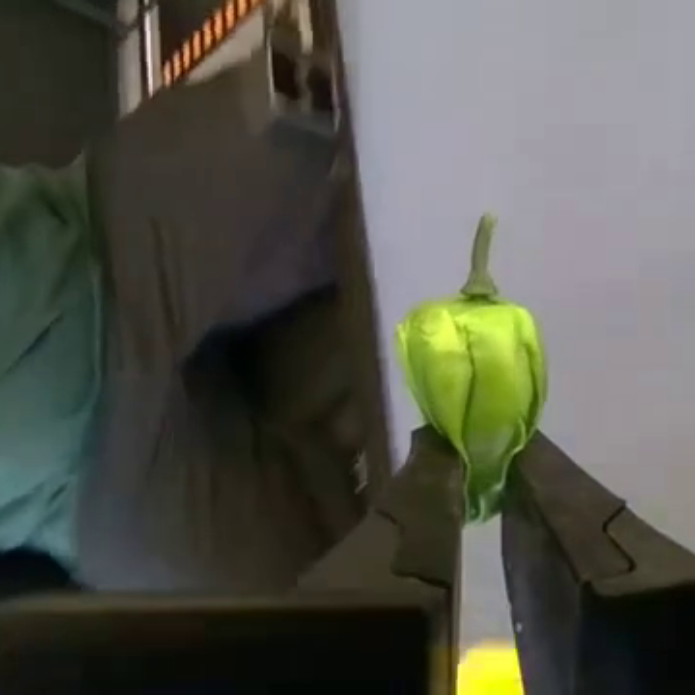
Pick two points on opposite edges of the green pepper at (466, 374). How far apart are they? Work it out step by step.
Physical span ≈ 2.1 cm
Opposite edges: (414, 396), (541, 345)
Apparent span = √((541 − 414)² + (396 − 345)²) = 137 px
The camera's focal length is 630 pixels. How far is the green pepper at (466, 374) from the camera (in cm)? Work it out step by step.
Distance = focal length × physical span ÷ apparent span = 630 × 2.1 ÷ 137 = 9.7 cm
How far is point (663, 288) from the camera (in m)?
0.23
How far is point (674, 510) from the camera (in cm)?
22.1
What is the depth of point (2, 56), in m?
2.17
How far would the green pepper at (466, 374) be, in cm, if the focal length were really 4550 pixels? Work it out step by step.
Distance = focal length × physical span ÷ apparent span = 4550 × 2.1 ÷ 137 = 69.7 cm
